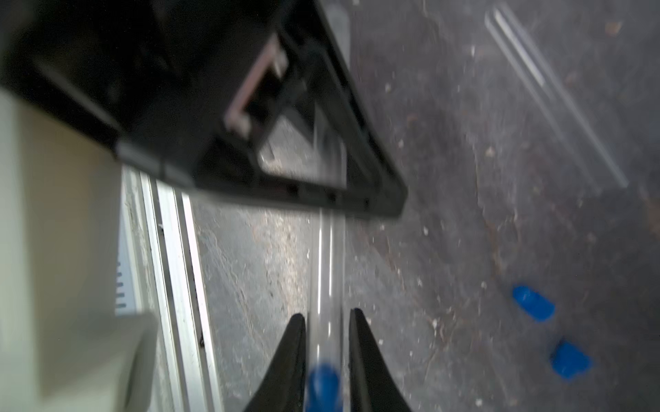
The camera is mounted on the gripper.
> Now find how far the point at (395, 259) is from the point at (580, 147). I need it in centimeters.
Looks like 15.5 centimeters.
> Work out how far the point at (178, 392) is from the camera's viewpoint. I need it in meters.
I'd estimate 0.246 meters.
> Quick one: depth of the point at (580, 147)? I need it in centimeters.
It's about 16.9 centimeters away.
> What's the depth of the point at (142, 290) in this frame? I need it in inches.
That's 10.0 inches.
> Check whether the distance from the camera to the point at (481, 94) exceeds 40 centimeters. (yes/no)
no
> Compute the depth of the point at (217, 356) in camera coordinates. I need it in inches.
9.2 inches, roughly.
